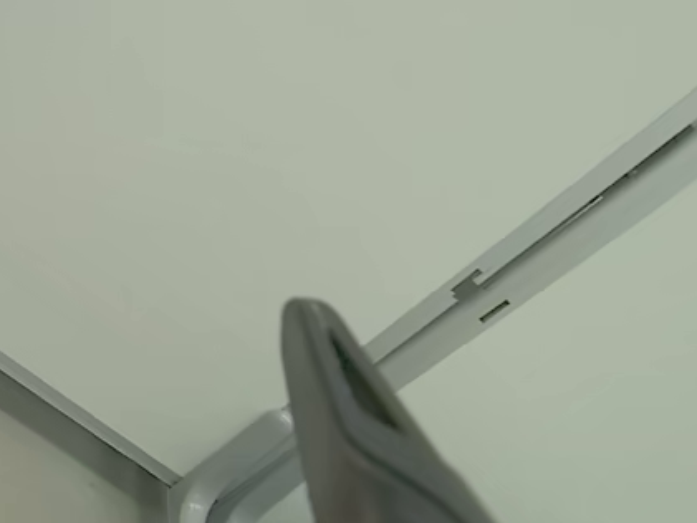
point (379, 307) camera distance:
90.4 centimetres
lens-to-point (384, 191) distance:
83.7 centimetres
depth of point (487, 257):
90.4 centimetres
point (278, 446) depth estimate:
97.3 centimetres
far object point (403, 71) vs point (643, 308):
Point (643, 308)
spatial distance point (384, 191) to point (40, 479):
48.8 centimetres
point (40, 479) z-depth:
86.0 centimetres
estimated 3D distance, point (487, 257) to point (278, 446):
31.6 centimetres
